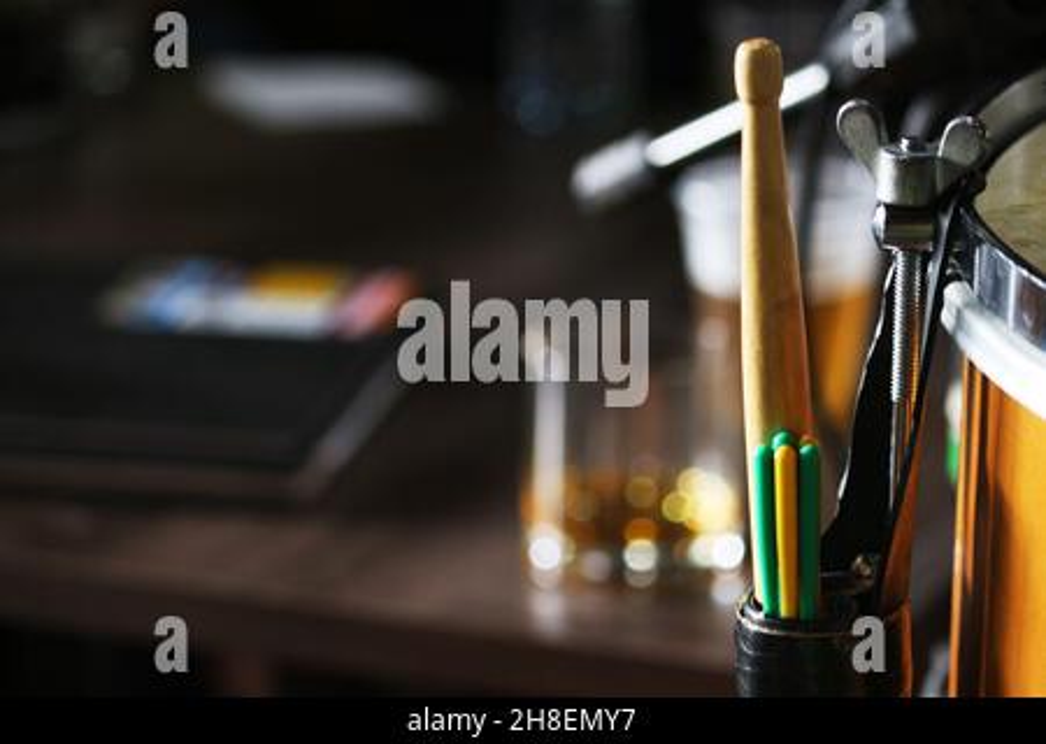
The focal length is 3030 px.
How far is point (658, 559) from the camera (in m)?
1.13
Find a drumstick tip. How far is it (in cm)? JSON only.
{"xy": [758, 70], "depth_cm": 68.0}
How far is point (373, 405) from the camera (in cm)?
128.8
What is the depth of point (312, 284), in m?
1.45
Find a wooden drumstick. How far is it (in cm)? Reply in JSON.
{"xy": [772, 347], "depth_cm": 68.9}
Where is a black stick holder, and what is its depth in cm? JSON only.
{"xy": [819, 654], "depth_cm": 70.5}
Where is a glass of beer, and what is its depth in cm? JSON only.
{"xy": [821, 270], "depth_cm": 122.4}
